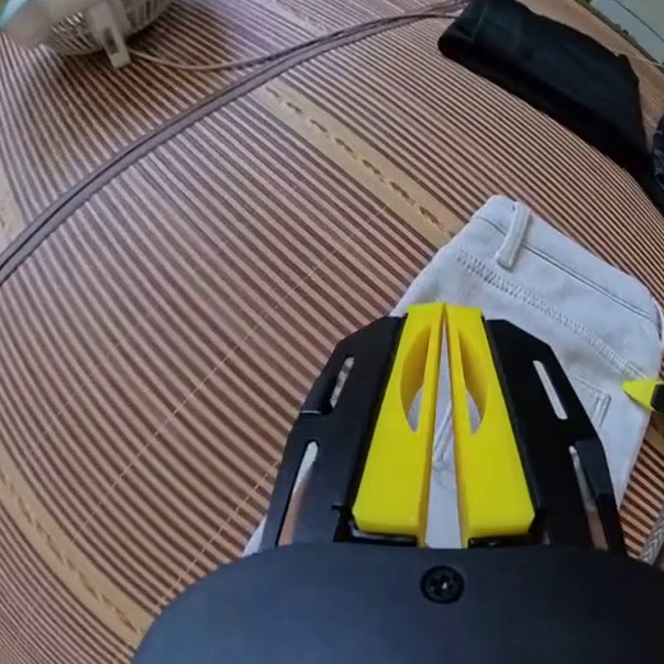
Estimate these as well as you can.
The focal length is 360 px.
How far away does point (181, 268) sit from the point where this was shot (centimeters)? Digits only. 36.1
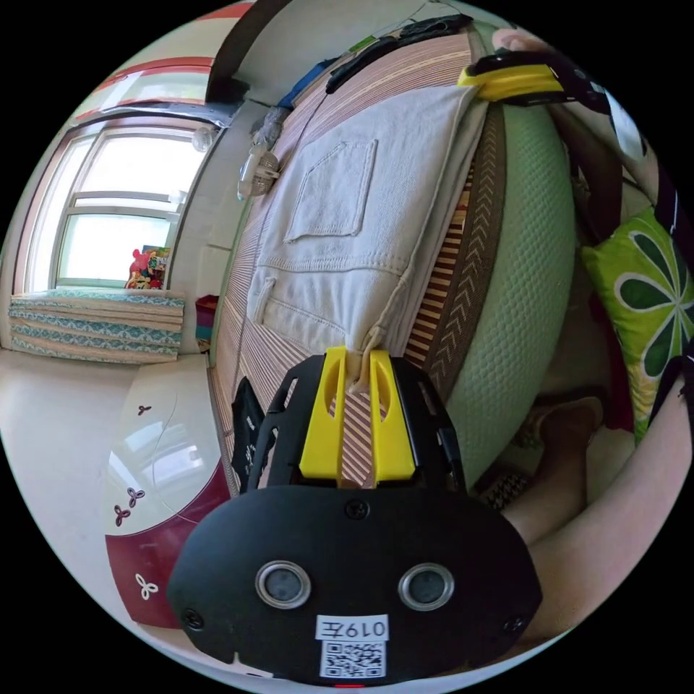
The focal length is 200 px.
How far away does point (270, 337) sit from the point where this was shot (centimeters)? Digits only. 54.5
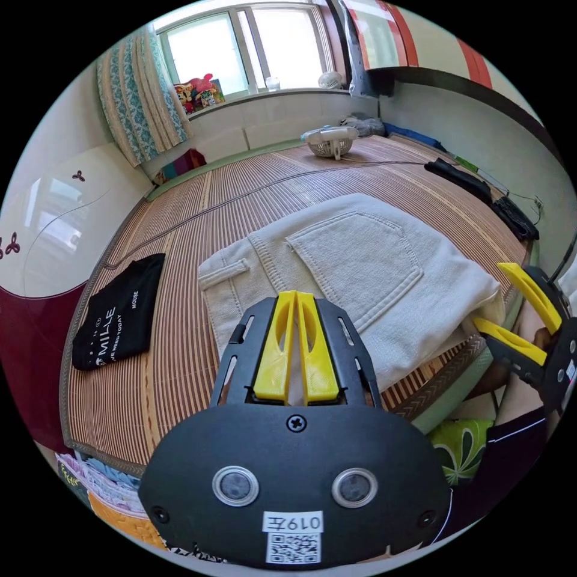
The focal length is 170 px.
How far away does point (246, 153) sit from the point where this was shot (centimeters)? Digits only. 133.2
